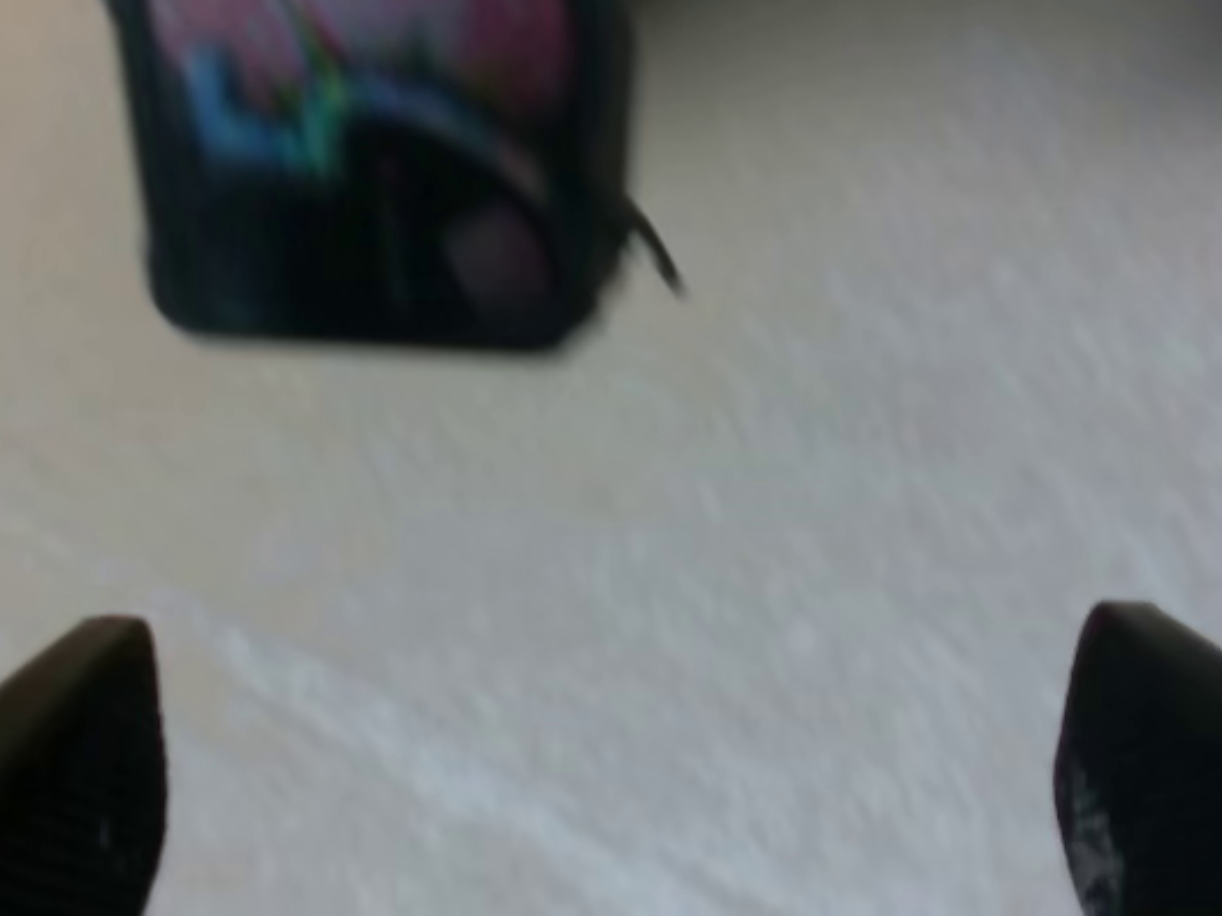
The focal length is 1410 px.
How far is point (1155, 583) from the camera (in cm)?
24.2
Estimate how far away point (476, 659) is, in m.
0.258
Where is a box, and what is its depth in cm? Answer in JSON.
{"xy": [362, 117], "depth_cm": 12.0}
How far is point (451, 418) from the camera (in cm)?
23.1
